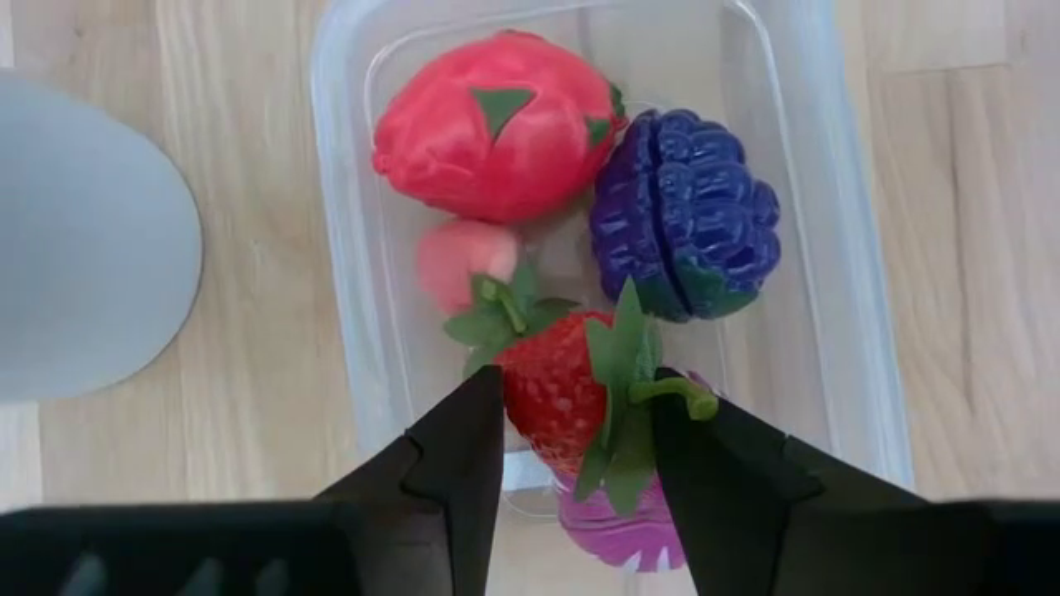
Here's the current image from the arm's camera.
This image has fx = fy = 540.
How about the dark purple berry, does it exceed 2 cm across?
Yep
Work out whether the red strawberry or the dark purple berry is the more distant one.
I think the dark purple berry.
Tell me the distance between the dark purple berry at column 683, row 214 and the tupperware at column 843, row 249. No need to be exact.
Roughly 8 cm.
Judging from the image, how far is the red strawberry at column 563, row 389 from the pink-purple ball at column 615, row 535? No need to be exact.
Somewhere around 4 cm.
